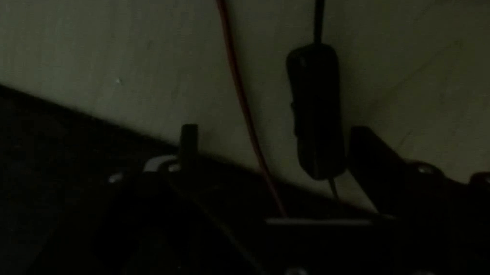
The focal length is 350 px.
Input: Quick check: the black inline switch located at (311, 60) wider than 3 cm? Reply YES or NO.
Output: NO
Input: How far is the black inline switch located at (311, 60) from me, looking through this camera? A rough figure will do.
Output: 14 cm
